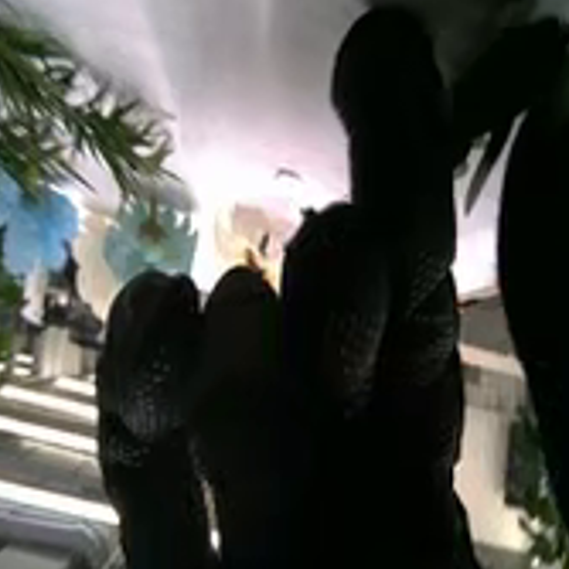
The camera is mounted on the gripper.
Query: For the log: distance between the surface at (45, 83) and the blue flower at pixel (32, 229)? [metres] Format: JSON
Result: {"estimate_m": 0.110}
